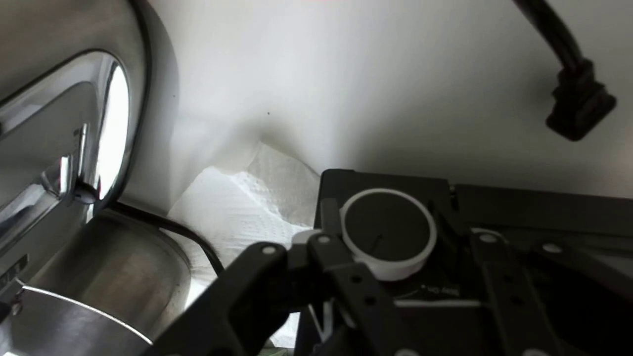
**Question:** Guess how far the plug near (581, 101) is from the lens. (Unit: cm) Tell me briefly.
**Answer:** I'd estimate 16 cm.

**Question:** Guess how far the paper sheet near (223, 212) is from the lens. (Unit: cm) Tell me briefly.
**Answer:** I'd estimate 26 cm.

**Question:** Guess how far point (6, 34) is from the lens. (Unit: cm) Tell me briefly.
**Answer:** I'd estimate 11 cm.

